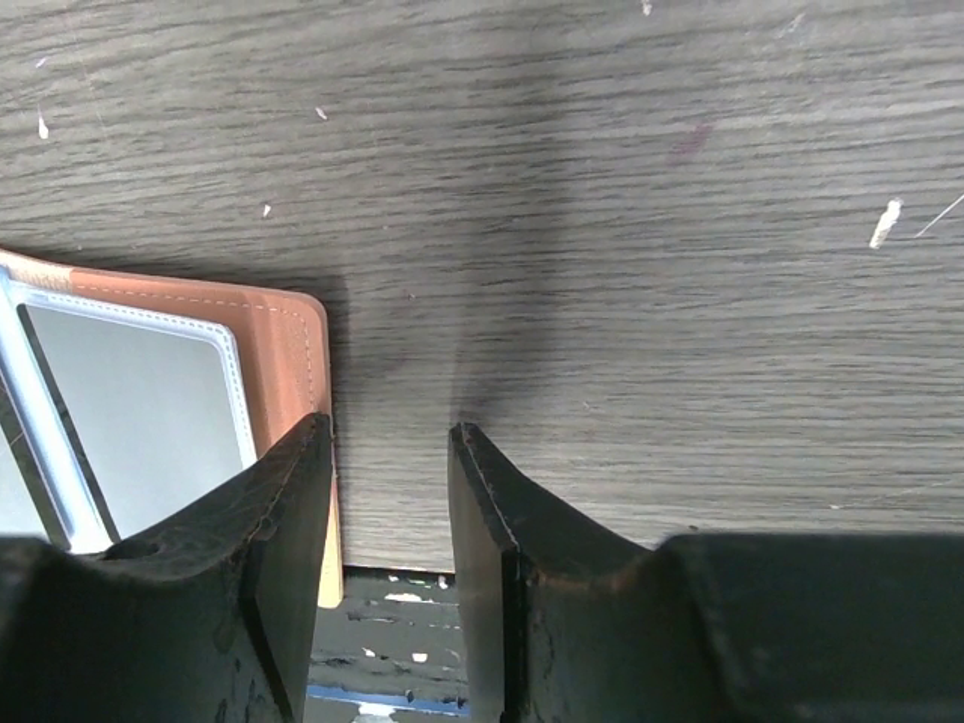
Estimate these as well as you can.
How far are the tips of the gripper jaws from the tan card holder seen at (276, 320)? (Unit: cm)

4 centimeters

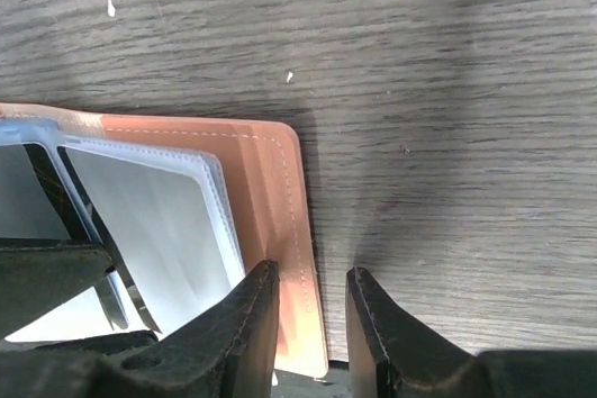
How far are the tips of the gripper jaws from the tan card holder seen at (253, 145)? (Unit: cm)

4 centimeters

